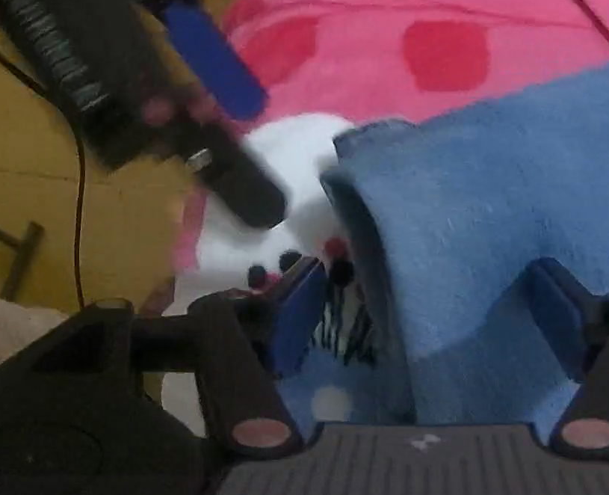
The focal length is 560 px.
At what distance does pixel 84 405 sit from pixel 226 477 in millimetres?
22

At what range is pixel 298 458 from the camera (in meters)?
0.060

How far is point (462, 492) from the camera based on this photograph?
2.04 inches

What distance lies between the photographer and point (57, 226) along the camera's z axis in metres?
0.937

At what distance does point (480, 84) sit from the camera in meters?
0.276

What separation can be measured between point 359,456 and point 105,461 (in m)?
0.029

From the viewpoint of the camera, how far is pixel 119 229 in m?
0.922

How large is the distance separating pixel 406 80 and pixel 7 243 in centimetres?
89.8

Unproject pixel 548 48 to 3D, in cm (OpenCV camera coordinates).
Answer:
(13.5, -11.0, 27.8)

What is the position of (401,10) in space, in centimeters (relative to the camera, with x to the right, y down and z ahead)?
(5.2, -13.2, 29.0)

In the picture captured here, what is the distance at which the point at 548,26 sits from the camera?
0.919 feet

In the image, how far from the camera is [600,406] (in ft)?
0.199

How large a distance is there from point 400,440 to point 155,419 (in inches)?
1.16

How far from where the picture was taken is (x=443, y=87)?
0.277 m

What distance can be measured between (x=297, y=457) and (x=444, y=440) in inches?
0.65

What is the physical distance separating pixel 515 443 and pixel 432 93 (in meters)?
0.246

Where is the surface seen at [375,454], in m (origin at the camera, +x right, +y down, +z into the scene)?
(0.007, 0.023, 0.059)

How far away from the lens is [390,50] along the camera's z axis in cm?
28.5
